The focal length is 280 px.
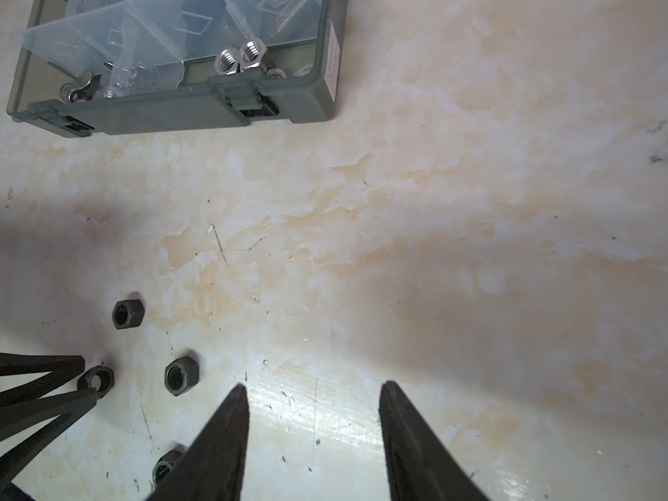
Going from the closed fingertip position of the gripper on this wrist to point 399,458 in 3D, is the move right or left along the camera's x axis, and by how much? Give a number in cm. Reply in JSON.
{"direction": "right", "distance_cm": 2.5}

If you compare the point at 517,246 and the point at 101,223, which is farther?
the point at 101,223

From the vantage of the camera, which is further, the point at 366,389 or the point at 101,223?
the point at 101,223

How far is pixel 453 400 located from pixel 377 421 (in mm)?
43

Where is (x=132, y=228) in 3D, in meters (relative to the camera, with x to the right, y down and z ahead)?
(-0.177, -0.018, 0.234)

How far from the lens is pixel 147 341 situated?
8.52 inches

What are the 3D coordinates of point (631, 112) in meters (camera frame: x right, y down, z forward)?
(0.149, -0.065, 0.149)

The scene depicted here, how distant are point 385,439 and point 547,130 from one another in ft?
0.546

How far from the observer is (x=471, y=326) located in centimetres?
15.9

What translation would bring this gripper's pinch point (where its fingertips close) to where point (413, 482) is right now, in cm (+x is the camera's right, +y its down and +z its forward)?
(2.7, 0.6, -2.5)

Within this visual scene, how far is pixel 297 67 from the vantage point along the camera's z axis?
0.665 feet

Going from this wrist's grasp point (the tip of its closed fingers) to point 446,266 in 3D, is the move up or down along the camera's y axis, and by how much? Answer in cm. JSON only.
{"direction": "up", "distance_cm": 3.9}

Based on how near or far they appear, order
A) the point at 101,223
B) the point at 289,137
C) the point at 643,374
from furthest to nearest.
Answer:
1. the point at 101,223
2. the point at 289,137
3. the point at 643,374

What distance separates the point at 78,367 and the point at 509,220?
1.061ft

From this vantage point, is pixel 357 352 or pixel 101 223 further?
pixel 101 223

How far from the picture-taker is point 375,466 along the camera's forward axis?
0.164 metres

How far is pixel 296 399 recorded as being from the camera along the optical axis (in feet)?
0.590

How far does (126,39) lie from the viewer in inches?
7.20

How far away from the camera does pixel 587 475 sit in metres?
0.141

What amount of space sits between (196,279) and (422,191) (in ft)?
0.563

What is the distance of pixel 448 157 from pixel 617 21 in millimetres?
104

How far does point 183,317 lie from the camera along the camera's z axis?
8.24 inches

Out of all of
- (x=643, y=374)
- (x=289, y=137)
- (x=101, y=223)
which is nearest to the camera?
(x=643, y=374)

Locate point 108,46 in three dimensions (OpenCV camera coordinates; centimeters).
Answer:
(-19.5, -16.4, 22.1)

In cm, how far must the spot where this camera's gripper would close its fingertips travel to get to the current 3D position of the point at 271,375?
10.1

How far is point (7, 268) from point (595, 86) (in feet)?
1.685

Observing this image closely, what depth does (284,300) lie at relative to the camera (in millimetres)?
189
